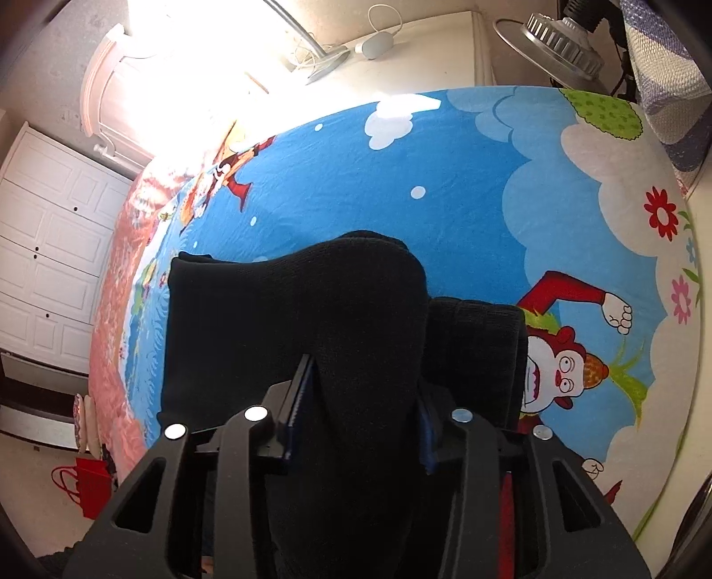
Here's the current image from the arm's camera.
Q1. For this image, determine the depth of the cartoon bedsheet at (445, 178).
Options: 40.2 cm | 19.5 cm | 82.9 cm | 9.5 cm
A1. 19.5 cm

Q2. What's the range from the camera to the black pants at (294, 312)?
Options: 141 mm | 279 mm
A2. 141 mm

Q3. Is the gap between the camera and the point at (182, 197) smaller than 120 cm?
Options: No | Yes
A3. Yes

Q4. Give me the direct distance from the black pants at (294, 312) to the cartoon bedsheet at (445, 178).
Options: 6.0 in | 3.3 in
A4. 6.0 in

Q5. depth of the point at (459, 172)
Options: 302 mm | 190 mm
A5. 190 mm

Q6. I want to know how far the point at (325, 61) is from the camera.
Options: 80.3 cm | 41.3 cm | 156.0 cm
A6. 41.3 cm

